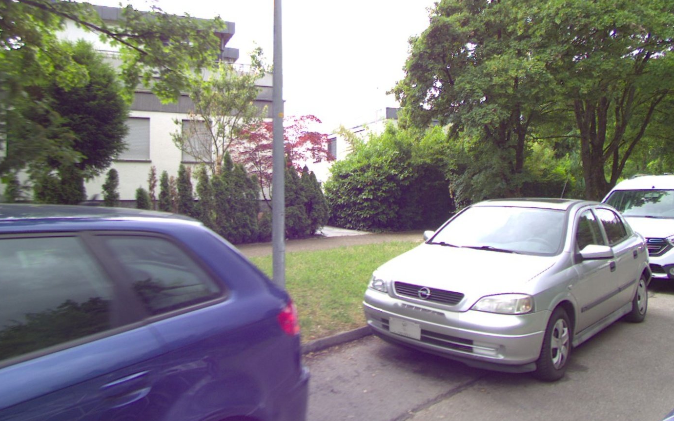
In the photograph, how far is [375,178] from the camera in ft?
52.5

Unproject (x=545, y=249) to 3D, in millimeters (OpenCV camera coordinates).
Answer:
(2277, 397, 5633)

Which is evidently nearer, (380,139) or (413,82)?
(413,82)

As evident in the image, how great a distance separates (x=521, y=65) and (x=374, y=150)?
6508mm

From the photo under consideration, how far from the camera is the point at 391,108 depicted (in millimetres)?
25045

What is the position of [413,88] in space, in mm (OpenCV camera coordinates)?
(2070, -3206, 13325)

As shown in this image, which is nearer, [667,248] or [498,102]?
[667,248]

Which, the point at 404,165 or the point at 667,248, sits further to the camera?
the point at 404,165

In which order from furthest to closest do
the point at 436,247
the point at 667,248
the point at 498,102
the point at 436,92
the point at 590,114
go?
the point at 590,114, the point at 436,92, the point at 498,102, the point at 667,248, the point at 436,247

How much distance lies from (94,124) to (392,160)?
9.86m

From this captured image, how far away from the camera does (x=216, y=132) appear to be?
12940mm

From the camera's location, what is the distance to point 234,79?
42.5ft

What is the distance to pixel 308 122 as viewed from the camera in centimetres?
1488

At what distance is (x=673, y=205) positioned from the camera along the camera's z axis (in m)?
10.5

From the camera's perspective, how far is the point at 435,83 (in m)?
14.6

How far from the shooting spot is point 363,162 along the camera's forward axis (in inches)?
643

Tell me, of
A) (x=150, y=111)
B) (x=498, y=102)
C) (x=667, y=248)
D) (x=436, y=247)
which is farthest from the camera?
(x=150, y=111)

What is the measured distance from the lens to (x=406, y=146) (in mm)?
17383

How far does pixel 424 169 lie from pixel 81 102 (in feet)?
38.7

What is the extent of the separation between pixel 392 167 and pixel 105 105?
31.9ft

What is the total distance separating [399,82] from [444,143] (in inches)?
216

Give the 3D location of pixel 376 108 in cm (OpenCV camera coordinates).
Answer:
(205, -523, 2590)

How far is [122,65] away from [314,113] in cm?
811
